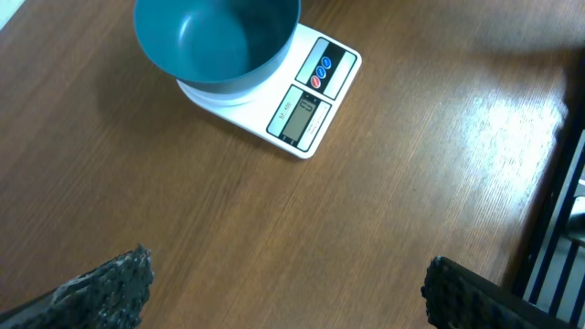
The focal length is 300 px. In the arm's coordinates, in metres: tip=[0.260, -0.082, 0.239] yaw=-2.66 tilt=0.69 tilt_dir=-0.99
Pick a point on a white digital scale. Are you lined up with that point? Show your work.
White digital scale: at (285, 110)
Where the gripper would land if lowered vertically: (309, 244)
Gap right in the picture ≈ -0.026 m
Gap up in the picture ≈ 0.155 m
Picture right, in the arm's axes = (cos(yaw), sin(yaw)) = (cos(-2.66), sin(-2.66)) = (-0.886, -0.463)
Picture up, in the arm's axes = (-sin(yaw), cos(yaw)) = (0.463, -0.886)
Move = gap right × picture right + gap up × picture up = -0.026 × (-0.886, -0.463) + 0.155 × (0.463, -0.886) = (0.095, -0.125) m
Goal = tip + move = (0.260, -0.082) + (0.095, -0.125) = (0.355, -0.207) m
Distance to move = √(0.095² + (-0.125)²) = 0.157 m
Lined up (within 0.02 m)? 0.157 ≥ 0.02, so no
